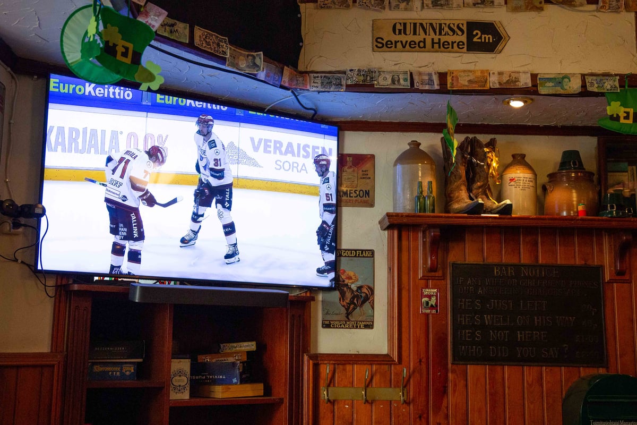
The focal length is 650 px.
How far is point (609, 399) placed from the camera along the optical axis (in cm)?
282

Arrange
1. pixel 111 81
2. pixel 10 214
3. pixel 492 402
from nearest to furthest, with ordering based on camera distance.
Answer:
pixel 111 81 → pixel 10 214 → pixel 492 402

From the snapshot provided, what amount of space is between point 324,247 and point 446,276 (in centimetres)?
63

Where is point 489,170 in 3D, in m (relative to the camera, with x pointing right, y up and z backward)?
(0.88, 0.22, -3.37)

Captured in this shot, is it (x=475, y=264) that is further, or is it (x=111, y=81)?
(x=475, y=264)

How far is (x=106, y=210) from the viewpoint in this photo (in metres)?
2.88

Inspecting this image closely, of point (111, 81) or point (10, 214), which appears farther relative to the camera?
point (10, 214)

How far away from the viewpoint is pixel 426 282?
329cm

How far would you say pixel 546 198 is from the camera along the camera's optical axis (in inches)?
134

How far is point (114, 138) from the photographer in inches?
115

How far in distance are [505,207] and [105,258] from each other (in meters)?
1.88

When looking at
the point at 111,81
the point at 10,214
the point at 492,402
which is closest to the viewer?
the point at 111,81

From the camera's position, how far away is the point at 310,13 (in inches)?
122

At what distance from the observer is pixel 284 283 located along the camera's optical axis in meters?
3.20

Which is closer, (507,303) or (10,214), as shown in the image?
(10,214)

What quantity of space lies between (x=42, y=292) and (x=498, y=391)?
85.4 inches

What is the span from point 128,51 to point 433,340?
2.05 metres

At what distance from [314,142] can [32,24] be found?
4.69ft

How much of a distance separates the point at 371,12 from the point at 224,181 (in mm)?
1085

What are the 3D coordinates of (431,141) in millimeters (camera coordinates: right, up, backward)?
(618, 387, -3551)

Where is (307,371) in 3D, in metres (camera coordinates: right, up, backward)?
(-0.06, -0.78, -3.18)

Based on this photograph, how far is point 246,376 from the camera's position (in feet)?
10.1

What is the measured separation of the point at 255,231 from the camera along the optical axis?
318 cm
